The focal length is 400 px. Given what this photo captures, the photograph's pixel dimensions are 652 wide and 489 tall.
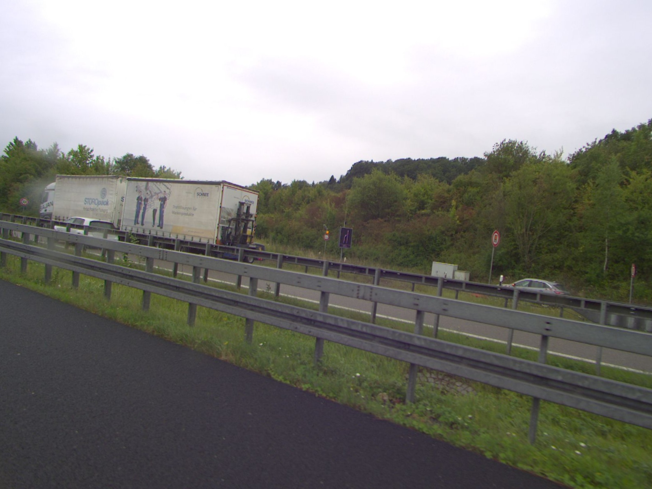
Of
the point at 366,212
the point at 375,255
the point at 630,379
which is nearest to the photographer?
the point at 630,379

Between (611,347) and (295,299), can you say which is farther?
(295,299)

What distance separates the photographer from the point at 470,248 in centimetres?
4143

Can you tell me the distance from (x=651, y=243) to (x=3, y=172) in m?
77.5

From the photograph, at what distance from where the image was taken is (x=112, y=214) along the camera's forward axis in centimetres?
2462

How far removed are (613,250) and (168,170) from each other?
4341cm

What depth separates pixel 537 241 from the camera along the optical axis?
32.9 metres

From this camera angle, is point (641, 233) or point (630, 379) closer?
point (630, 379)

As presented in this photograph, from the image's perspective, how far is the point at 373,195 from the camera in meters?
56.5

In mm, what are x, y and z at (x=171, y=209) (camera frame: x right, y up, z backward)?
(-8121, 1780, -21513)

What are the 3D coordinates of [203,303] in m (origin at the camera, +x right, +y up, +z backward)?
(-1.85, -0.86, -6.11)

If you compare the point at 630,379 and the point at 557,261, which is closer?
the point at 630,379

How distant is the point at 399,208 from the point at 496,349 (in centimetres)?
5089

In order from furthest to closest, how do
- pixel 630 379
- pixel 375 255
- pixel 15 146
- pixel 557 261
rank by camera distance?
pixel 15 146
pixel 375 255
pixel 557 261
pixel 630 379

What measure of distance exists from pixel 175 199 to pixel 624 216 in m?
28.9

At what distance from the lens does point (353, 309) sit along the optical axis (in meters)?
9.68

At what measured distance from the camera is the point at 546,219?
107ft

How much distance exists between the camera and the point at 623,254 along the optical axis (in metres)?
29.1

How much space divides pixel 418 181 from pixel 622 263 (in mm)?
32124

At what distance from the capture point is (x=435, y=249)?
1667 inches

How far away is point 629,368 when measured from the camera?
6850 mm

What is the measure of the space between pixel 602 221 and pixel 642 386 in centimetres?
2816

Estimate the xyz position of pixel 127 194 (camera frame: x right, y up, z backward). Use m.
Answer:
(-11.77, 2.87, -24.39)
